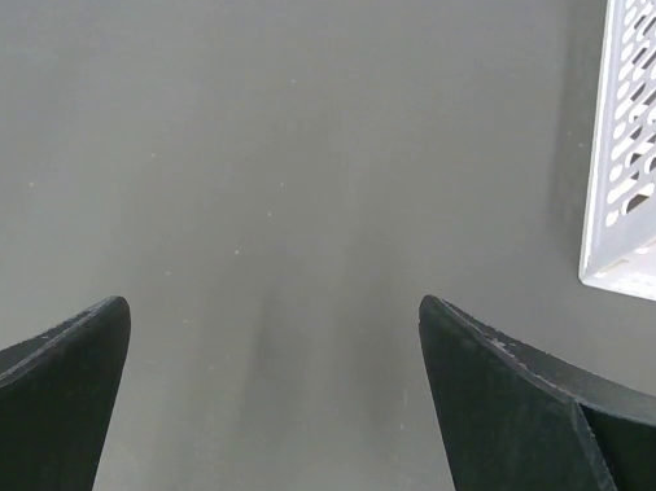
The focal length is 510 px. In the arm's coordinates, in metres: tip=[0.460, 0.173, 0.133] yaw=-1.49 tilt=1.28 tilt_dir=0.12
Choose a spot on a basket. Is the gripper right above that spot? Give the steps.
Basket: at (642, 228)
Spot straight below the gripper: (299, 367)
Gap right in the picture ≈ 0.144 m
Gap up in the picture ≈ 0.045 m
Picture right, in the arm's axes = (cos(yaw), sin(yaw)) = (cos(-1.49), sin(-1.49)) = (0.081, -0.997)
Picture up, in the arm's axes = (-sin(yaw), cos(yaw)) = (0.997, 0.081)
Move = gap right · picture right + gap up · picture up = 0.144 · (0.081, -0.997) + 0.045 · (0.997, 0.081) = (0.057, -0.140) m
New position = tip + move = (0.460, 0.173) + (0.057, -0.140) = (0.517, 0.033) m
Length of the move = √(0.057² + (-0.140)²) = 0.151 m
Lined up (within 0.02 m)? 0.151 ≥ 0.02, so no
